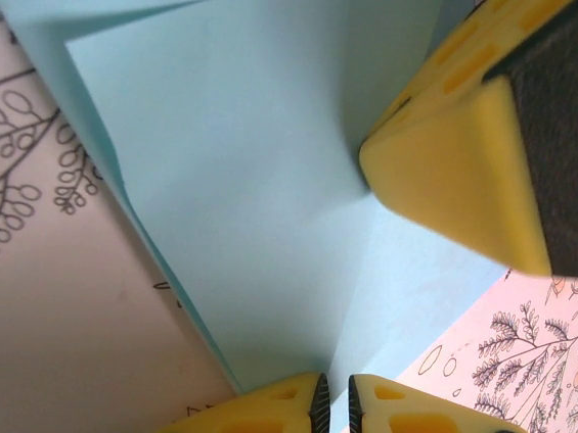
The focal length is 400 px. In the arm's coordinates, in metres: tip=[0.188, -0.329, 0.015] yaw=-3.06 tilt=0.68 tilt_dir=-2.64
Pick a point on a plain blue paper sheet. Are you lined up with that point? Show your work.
Plain blue paper sheet: at (224, 114)
Where the gripper would land, going straight down: (329, 386)
Error right in the image ~ -0.022 m
Error up in the image ~ 0.061 m
Image right, in the arm's axes = (cos(yaw), sin(yaw)) = (cos(-3.06), sin(-3.06)) = (-0.997, -0.082)
Image up, in the arm's axes = (-sin(yaw), cos(yaw)) = (0.082, -0.997)
Move = error right * image right + error up * image up = -0.022 * (-0.997, -0.082) + 0.061 * (0.082, -0.997) = (0.027, -0.059) m
Goal = tip + move = (0.188, -0.329) + (0.027, -0.059) = (0.215, -0.388) m
Length of the move = sqrt(0.027**2 + (-0.059)**2) = 0.065 m
Lined up (within 0.02 m)? 0.065 >= 0.02, so no
